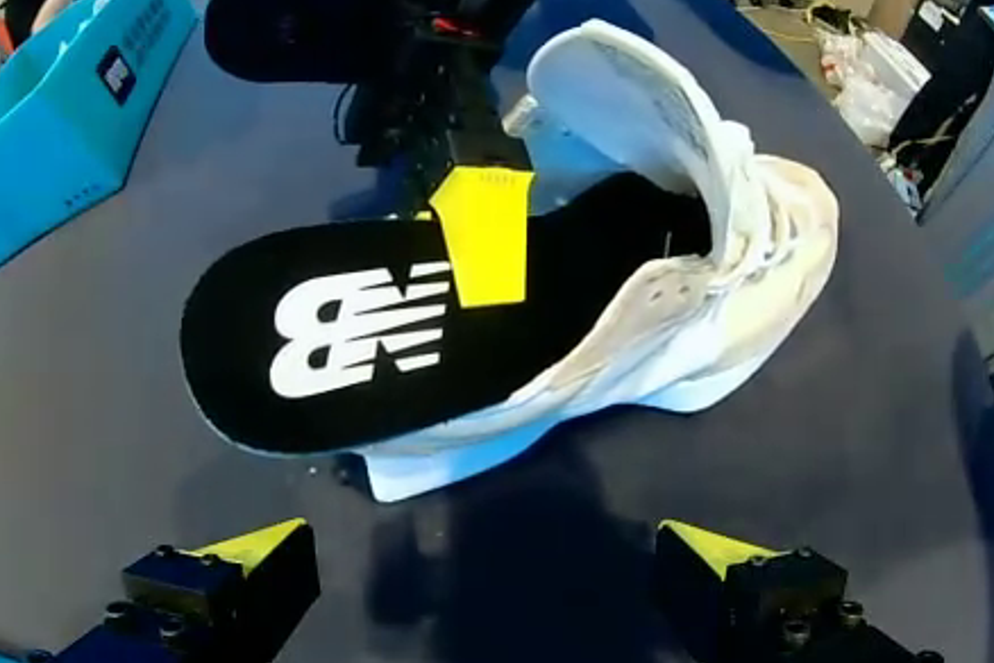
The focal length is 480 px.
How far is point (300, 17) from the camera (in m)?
0.130
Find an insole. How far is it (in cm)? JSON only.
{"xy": [325, 337], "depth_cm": 11.9}
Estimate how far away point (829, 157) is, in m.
0.281
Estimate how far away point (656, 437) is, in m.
0.216
